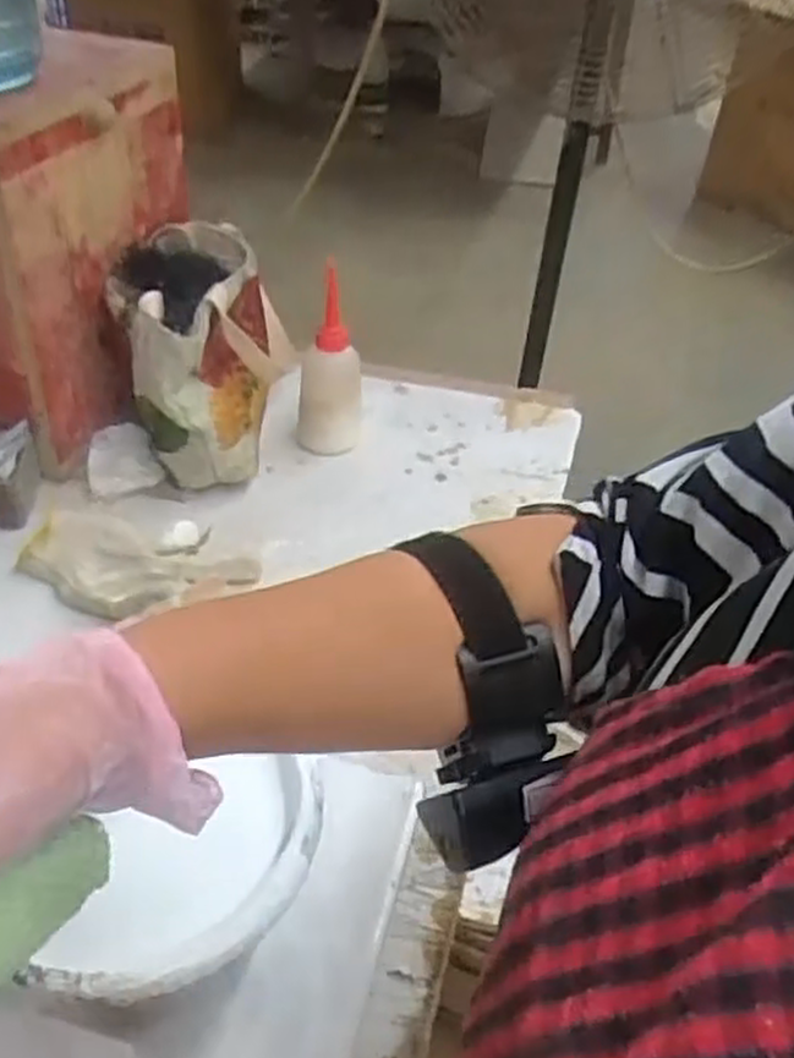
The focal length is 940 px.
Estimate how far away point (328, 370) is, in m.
0.857
